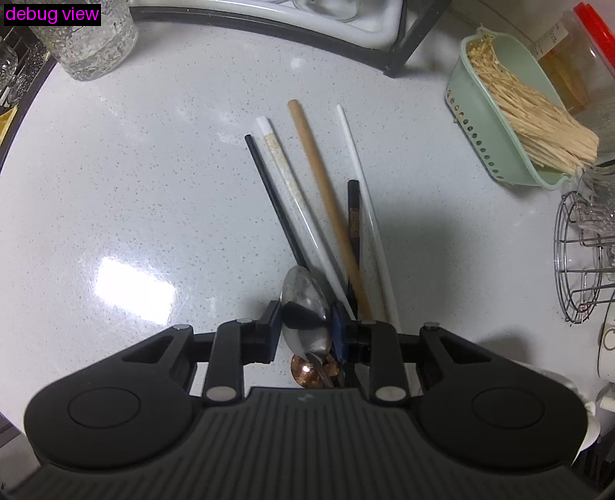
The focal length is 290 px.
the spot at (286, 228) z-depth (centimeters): 17.6
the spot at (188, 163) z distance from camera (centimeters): 17.1
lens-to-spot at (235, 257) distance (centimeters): 17.2
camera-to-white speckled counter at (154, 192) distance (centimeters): 16.6
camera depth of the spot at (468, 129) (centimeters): 19.8
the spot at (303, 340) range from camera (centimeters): 14.7
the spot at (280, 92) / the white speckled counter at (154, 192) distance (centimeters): 11.0
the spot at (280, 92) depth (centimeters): 18.6
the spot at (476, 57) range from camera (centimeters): 15.8
